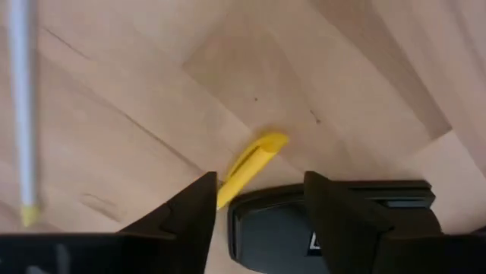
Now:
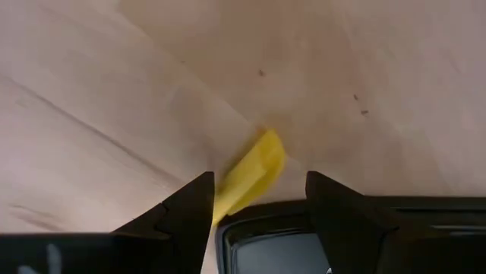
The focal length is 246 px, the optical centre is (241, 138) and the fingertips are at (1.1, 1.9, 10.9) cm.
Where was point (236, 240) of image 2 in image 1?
[241, 216]
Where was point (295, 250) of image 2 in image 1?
[283, 220]
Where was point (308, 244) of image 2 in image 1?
[293, 216]
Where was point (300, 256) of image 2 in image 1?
[287, 225]
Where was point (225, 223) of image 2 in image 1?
[234, 202]
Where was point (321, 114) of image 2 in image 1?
[292, 123]
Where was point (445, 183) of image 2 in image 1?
[381, 168]
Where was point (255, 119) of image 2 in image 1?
[253, 128]
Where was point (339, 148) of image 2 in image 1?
[307, 145]
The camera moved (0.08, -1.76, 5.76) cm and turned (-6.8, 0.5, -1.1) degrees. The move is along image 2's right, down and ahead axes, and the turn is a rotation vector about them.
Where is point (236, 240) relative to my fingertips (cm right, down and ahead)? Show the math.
Match in image 1: (241, 216)
Lens distortion: small
Corrected for the turn = (241, 216) rotated by (6.8, -0.5, 1.1) degrees = (238, 185)
Parallax in y = 185 - 240 = -55 px
Pixels from centre = 185 - 138 = 47 px
Depth = (focal length · move down - pixels from centre · move ahead) / parallax = (246 · (-1.76) - 47 · 5.76) / (-55) = (-432.96 - 270.72) / (-55) = -703.68 / (-55) = 12.8 cm
Right of the camera = (x - centre x) · depth / focal length = (236 - 241) · 12.8 / 246 = -0.3 cm
Down from the camera = (y - centre y) · depth / focal length = (240 - 138) · 12.8 / 246 = 5.3 cm
Offset = (right, down, depth) - fingertips = (-0.3, 5.3, 12.8) - (1.1, 1.9, 10.9) = (-1.4, 3.4, 1.9) cm
If I closed now, would that point be between the fingertips? no
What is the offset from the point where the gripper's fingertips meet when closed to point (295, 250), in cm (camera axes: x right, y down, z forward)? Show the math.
Match in image 1: (283, 220)
Lens distortion: small
Corrected for the turn = (283, 220) rotated by (6.8, -0.5, 1.1) degrees = (278, 189)
Parallax in y = 189 - 250 = -61 px
Pixels from centre = 189 - 138 = 51 px
Depth = (focal length · move down - pixels from centre · move ahead) / parallax = (246 · (-1.76) - 51 · 5.76) / (-61) = (-432.96 - 293.76) / (-61) = -726.72 / (-61) = 11.9 cm
Right of the camera = (x - centre x) · depth / focal length = (295 - 241) · 11.9 / 246 = 2.6 cm
Down from the camera = (y - centre y) · depth / focal length = (250 - 138) · 11.9 / 246 = 5.4 cm
Offset = (right, down, depth) - fingertips = (2.6, 5.4, 11.9) - (1.1, 1.9, 10.9) = (1.5, 3.5, 1.0) cm
If I closed now, would that point be between the fingertips? no
